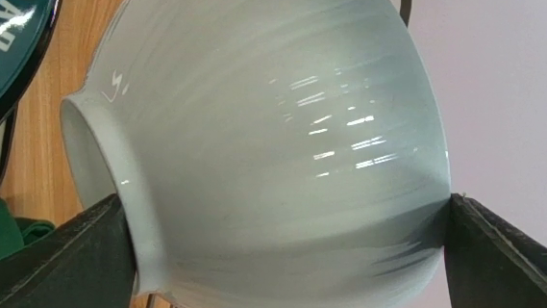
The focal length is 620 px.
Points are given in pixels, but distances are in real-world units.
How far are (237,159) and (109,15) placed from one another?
0.28 m

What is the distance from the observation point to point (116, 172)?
0.14m

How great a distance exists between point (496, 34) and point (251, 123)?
1.790 feet

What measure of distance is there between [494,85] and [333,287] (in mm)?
537

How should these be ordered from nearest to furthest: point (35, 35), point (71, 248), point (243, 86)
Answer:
point (71, 248), point (243, 86), point (35, 35)

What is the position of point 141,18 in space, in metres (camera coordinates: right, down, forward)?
(-0.030, -0.031, 0.144)

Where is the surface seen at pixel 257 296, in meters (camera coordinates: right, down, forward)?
(-0.004, 0.032, 0.141)

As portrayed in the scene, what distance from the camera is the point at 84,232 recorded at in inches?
4.55

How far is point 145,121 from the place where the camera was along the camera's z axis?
0.444 feet

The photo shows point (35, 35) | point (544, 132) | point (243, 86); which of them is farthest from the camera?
point (544, 132)

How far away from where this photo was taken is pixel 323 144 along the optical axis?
12.7 centimetres

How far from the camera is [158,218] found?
0.449 ft

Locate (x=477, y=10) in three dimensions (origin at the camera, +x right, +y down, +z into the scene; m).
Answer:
(0.205, -0.144, 0.613)

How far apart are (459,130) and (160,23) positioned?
551 millimetres

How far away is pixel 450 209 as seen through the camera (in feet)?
0.44

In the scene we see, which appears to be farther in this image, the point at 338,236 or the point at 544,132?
the point at 544,132

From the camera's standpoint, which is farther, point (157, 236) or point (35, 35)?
point (35, 35)

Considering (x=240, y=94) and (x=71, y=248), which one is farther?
(x=240, y=94)

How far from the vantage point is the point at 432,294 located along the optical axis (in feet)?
2.29

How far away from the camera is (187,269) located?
0.463ft

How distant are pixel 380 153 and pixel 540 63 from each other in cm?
53.2

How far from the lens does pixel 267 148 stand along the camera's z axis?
127mm

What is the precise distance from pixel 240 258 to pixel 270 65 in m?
0.04
